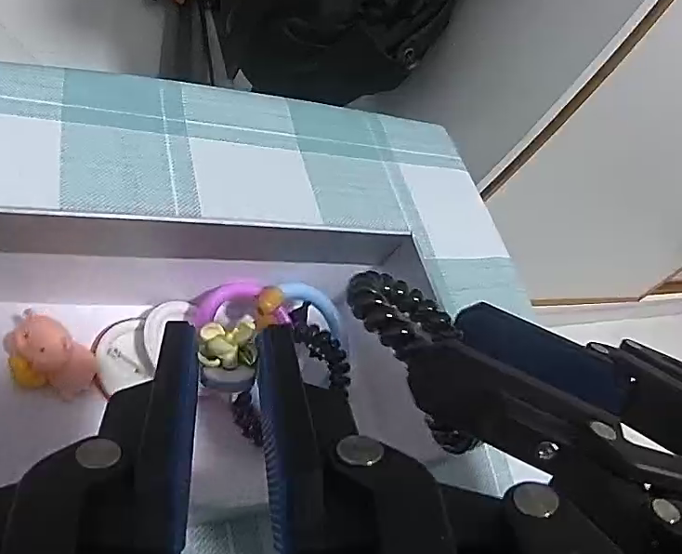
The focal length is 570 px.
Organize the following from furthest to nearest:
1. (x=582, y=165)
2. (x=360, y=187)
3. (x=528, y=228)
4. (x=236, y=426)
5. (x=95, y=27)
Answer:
1. (x=95, y=27)
2. (x=528, y=228)
3. (x=582, y=165)
4. (x=360, y=187)
5. (x=236, y=426)

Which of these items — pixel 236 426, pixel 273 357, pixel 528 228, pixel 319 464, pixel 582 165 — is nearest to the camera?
pixel 319 464

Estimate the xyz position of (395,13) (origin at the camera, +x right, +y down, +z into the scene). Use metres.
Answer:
(0.055, -0.228, 0.466)

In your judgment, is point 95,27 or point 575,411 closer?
point 575,411

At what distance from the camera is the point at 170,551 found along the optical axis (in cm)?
6.6

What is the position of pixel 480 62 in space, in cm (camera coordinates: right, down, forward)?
(13.7, -19.3, 49.9)

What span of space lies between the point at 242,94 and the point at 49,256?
7.68 inches

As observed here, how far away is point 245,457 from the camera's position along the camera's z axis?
218 mm

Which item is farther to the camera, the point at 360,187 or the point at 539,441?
the point at 360,187

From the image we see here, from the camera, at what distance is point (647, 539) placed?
0.08 metres

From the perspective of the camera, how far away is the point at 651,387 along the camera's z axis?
15.8cm

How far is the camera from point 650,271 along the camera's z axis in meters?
1.00

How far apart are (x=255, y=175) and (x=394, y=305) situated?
179 mm

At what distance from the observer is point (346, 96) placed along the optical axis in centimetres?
54.3

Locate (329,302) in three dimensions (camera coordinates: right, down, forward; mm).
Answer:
(-5, 11, 250)

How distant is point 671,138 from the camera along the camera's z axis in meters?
0.55

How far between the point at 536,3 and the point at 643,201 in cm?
35.6

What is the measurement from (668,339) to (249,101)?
1423mm

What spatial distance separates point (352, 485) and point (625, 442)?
0.07m

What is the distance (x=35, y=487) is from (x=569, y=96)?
46.5 cm

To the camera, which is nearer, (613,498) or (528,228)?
(613,498)

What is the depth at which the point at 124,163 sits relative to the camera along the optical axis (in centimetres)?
26.3

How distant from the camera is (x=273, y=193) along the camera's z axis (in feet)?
1.00
